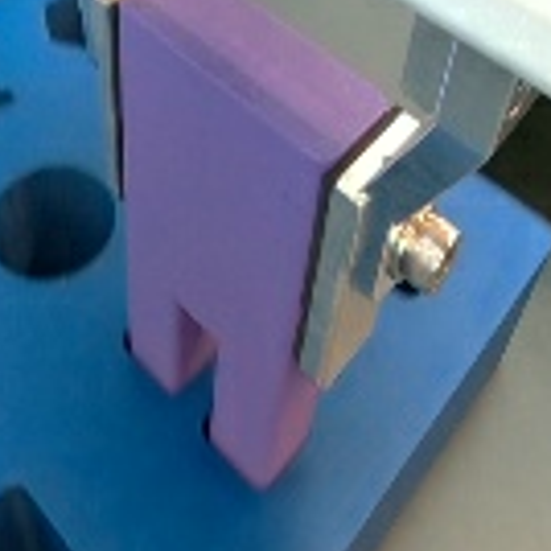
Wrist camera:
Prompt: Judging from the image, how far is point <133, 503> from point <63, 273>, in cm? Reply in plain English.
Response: In the real scene, point <133, 503> and point <63, 273> are separated by 11.8 cm, point to point.

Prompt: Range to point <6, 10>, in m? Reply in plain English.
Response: In camera coordinates, point <6, 10> has a depth of 0.280 m.

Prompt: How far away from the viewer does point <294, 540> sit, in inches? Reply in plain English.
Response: The estimated depth of point <294, 540> from the camera is 6.3 in.

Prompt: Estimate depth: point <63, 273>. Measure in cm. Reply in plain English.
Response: Point <63, 273> has a depth from the camera of 25.7 cm.

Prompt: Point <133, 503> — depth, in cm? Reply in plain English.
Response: In this image, the depth of point <133, 503> is roughly 16.0 cm.

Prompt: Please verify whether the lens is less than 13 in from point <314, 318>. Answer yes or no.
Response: Yes.

